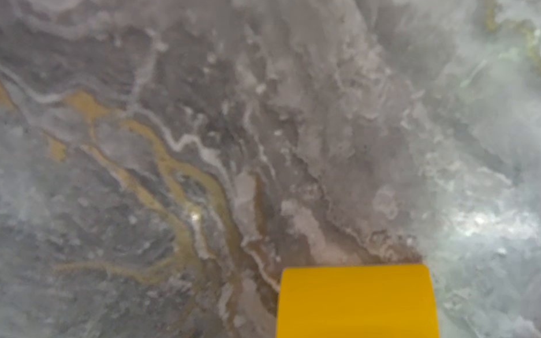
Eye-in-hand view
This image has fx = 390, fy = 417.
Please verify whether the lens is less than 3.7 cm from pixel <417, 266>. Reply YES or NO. NO.
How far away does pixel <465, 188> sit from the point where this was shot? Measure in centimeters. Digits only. 7.5
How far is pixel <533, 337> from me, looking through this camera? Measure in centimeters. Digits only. 8.7
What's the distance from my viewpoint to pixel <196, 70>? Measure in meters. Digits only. 0.074
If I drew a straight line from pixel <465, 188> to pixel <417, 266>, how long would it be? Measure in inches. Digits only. 0.8
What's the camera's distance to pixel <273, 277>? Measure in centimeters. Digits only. 8.9
